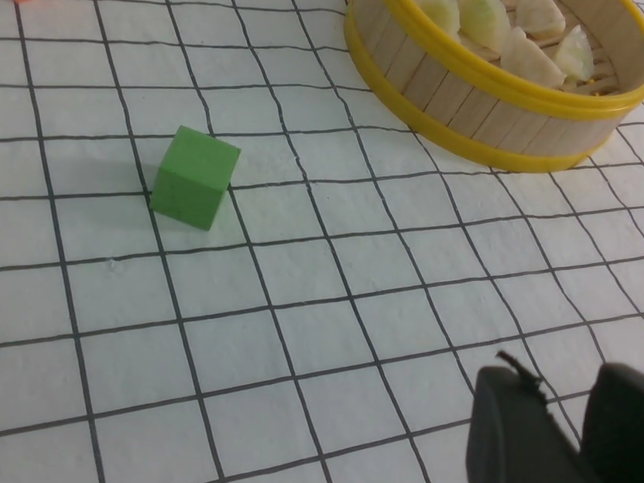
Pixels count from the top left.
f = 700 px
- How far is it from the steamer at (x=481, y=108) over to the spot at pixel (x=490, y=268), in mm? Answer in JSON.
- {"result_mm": 101}
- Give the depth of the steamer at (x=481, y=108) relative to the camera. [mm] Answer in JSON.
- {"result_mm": 447}
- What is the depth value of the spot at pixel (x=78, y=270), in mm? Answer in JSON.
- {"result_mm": 338}
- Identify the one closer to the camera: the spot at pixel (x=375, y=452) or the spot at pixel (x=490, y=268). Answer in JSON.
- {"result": "spot at pixel (x=375, y=452)"}
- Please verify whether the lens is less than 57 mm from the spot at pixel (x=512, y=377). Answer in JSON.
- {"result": false}
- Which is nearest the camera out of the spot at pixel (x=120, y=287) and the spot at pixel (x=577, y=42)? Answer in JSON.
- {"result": "spot at pixel (x=120, y=287)"}
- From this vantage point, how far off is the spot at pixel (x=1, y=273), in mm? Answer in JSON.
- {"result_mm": 322}
